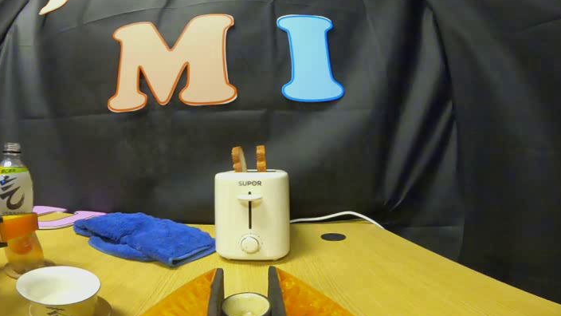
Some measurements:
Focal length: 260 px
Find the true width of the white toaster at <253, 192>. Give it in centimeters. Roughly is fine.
Best guess: 13 cm.
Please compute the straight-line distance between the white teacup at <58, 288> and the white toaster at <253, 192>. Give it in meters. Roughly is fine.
Looks like 0.33 m.
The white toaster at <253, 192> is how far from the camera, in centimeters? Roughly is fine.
Looks like 42 cm.
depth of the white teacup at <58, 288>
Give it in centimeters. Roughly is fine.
It's 18 cm away.
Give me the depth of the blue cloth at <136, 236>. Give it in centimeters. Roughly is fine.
Close to 47 cm.
